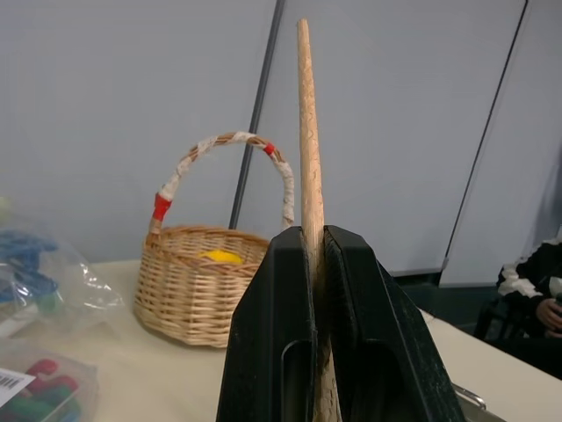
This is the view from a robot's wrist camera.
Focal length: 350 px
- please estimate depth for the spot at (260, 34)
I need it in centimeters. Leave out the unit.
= 88.7
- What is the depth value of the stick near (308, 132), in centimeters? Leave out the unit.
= 10.5
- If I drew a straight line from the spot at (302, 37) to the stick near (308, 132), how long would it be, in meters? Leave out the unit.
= 0.061
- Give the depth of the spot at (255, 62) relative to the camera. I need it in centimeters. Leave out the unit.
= 89.7
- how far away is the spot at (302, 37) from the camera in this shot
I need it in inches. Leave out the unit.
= 5.6
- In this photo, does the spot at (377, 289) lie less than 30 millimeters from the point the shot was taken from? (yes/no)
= no
